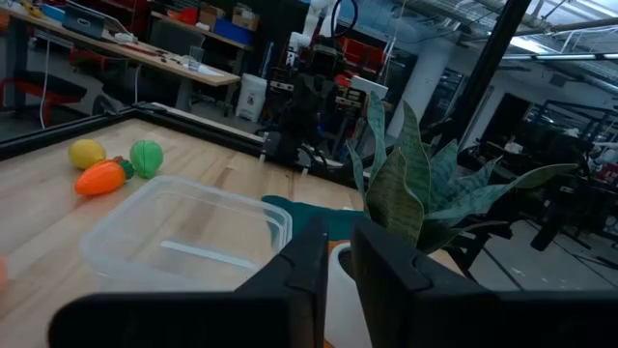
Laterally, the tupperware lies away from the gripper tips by 6.7 inches left.
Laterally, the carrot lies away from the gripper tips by 11.1 inches left.
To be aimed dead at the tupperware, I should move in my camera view down.
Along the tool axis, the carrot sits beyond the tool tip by 10.9 inches.
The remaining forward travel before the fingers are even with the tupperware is 9.5 inches.
